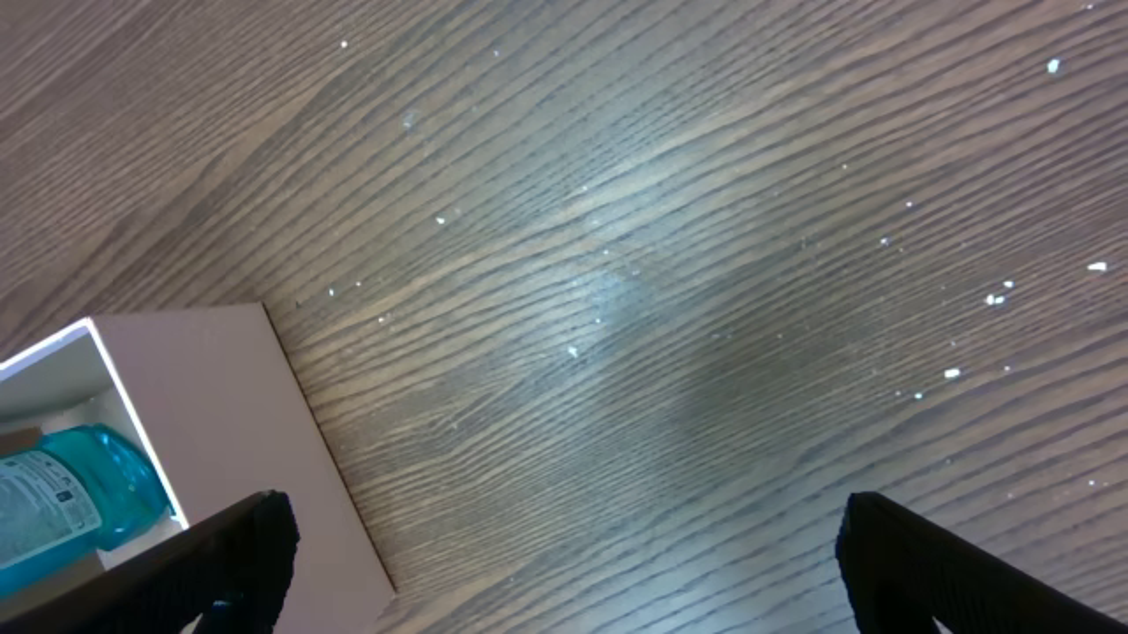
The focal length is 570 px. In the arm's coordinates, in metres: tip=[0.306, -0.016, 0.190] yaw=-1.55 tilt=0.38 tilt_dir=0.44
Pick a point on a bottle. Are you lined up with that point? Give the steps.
Bottle: at (83, 499)
Where the gripper would land: (624, 351)
Offset right in the image ≈ -0.291 m
Offset up in the image ≈ -0.086 m
Image right, in the arm's axes = (cos(yaw), sin(yaw)) = (cos(-1.55), sin(-1.55)) = (0.021, -1.000)
Image up, in the arm's axes = (-sin(yaw), cos(yaw)) = (1.000, 0.021)
Move = offset right × image right + offset up × image up = -0.291 × (0.021, -1.000) + (-0.086) × (1.000, 0.021) = (-0.092, 0.289) m
New position = tip + move = (0.306, -0.016) + (-0.092, 0.289) = (0.214, 0.273) m
Length of the move = √((-0.092)² + 0.289²) = 0.303 m
Lined up (within 0.02 m)? 0.303 ≥ 0.02, so no
